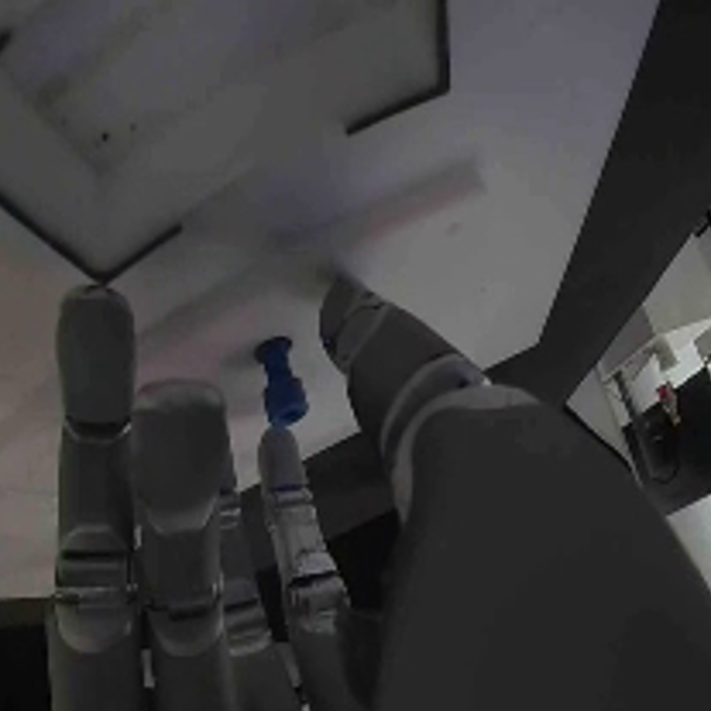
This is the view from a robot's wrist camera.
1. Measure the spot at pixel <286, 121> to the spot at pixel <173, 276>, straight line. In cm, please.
The spot at pixel <286, 121> and the spot at pixel <173, 276> sit about 5.4 cm from each other.
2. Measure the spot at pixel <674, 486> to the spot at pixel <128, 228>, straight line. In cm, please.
The spot at pixel <674, 486> and the spot at pixel <128, 228> sit about 184.8 cm from each other.
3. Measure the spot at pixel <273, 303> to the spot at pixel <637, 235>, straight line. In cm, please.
The spot at pixel <273, 303> and the spot at pixel <637, 235> sit about 17.5 cm from each other.
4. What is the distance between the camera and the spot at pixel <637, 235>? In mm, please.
The distance between the lens and the spot at pixel <637, 235> is 198 mm.
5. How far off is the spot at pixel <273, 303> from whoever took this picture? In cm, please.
Seen from the camera, the spot at pixel <273, 303> lies at a depth of 13.0 cm.
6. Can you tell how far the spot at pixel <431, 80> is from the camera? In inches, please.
From where the picture was taken, the spot at pixel <431, 80> is about 2.8 in away.
